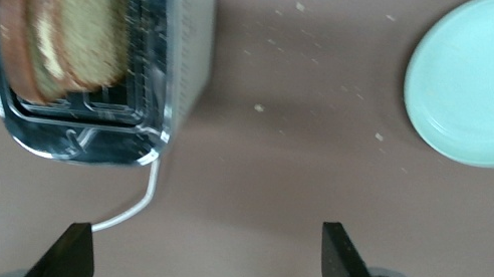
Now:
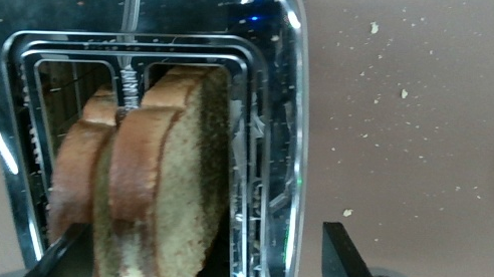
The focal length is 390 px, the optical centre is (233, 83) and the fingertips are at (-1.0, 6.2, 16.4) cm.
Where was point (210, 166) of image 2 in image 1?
[117, 14]
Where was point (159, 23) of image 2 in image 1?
out of view
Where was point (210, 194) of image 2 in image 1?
[117, 35]
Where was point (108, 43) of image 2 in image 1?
out of view
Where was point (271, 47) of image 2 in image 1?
out of view
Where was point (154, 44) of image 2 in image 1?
out of view
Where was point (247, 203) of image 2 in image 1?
[137, 24]
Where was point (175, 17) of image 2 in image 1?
out of view
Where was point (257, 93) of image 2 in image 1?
out of view
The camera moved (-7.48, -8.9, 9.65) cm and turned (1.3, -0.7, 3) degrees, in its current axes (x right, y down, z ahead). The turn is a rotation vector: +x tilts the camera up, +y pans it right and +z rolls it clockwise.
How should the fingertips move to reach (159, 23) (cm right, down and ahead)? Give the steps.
In image 1: out of view, so can't triangulate
Estimated depth: about 15.7 cm
Right of the camera = (x - centre x) * depth / focal length = (159 - 233) * 15.7 / 390 = -3.0 cm
Down from the camera = (y - centre y) * depth / focal length = (23 - 83) * 15.7 / 390 = -2.4 cm
From the fingertips = (right, down, depth) - fingertips = (-3.0, -2.4, 15.7) - (-1.0, 6.2, 16.4) = (-2.0, -8.6, -0.7) cm
Between the fingers? no
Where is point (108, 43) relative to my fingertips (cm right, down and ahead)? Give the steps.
In image 1: out of view, so can't triangulate
Estimated depth: about 16.3 cm
Right of the camera = (x - centre x) * depth / focal length = (108 - 233) * 16.3 / 390 = -5.2 cm
Down from the camera = (y - centre y) * depth / focal length = (43 - 83) * 16.3 / 390 = -1.7 cm
From the fingertips = (right, down, depth) - fingertips = (-5.2, -1.7, 16.3) - (-1.0, 6.2, 16.4) = (-4.2, -7.9, -0.1) cm
Between the fingers? no
